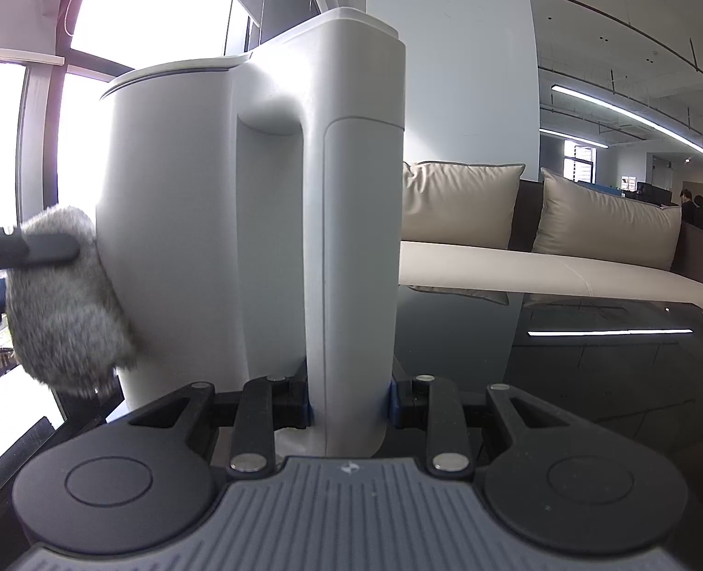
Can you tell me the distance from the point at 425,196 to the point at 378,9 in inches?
43.62

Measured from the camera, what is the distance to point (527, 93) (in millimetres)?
1396

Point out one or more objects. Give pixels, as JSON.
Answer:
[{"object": "grey cloth", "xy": [63, 300]}, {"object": "white container", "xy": [178, 231]}]

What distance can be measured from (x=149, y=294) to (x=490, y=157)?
1737 millimetres

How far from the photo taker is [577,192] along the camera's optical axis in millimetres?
1224

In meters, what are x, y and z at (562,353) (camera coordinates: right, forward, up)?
(0.247, 0.337, -0.080)

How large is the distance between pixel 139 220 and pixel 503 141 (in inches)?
69.81

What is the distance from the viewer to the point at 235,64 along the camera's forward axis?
0.332ft

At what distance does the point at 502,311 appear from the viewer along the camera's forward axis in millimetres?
476

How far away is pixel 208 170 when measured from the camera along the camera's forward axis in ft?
0.364

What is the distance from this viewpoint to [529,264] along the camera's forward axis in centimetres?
103.5

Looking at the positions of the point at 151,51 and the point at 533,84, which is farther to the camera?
the point at 533,84

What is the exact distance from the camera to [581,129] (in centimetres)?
507.2

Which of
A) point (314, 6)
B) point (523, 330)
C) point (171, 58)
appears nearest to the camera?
point (523, 330)

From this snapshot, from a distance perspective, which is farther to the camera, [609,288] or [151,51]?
[151,51]

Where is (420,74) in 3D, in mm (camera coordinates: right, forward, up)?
(346, 1442, 1053)

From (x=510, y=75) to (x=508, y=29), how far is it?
0.976 feet

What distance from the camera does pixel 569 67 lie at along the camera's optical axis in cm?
421.2
